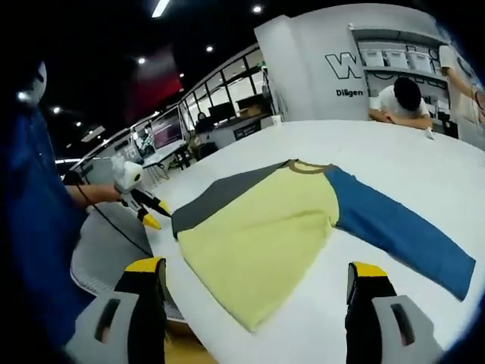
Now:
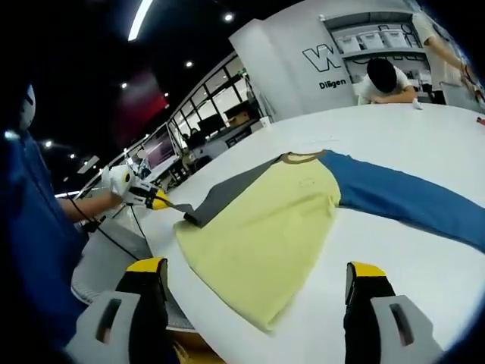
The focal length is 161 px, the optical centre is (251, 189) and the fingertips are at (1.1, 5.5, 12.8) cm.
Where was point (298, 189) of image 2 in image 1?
[298, 201]
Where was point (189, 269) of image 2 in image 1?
[184, 261]
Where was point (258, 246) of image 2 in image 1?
[252, 252]
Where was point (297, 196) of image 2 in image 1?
[297, 208]
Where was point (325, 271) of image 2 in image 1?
[315, 284]
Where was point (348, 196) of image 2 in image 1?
[346, 218]
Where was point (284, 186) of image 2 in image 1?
[286, 194]
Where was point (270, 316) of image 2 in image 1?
[256, 319]
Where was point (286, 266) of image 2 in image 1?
[277, 275]
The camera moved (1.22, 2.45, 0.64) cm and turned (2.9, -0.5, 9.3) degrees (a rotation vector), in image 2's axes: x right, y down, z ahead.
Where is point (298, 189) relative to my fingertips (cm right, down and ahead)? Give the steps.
Same point in image 1: (298, 201)
Lens distortion: too large to triangulate
Estimated depth ≈ 32.2 cm
Right of the camera ≈ 9.7 cm
Down from the camera ≈ -0.1 cm
Offset = (right, down, depth) − fingertips = (9.7, -0.1, 32.2) − (1.1, 5.5, 12.8) = (8.6, -5.6, 19.4) cm
Between the fingers? no
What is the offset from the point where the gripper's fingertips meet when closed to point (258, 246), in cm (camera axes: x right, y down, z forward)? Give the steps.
Same point in image 1: (252, 252)
Lens distortion: small
With the camera's turn undone = (252, 252) rotated by (-2.9, 0.5, -9.3) degrees = (264, 260)
Disparity in y = 260 − 246 = 14 px
Pixels from centre = 260 − 189 = 71 px
Depth = (focal length × move down − pixels from centre × move ahead) / disparity = (161 × 2.45 − 71 × 0.64) / 14 = (394.45 − 45.44) / 14 = 349.01 / 14 = 24.9 cm
Right of the camera ≈ 1.2 cm
Down from the camera ≈ 9.3 cm
Offset = (right, down, depth) − fingertips = (1.2, 9.3, 24.9) − (1.1, 5.5, 12.8) = (0.1, 3.8, 12.1) cm
Between the fingers? no
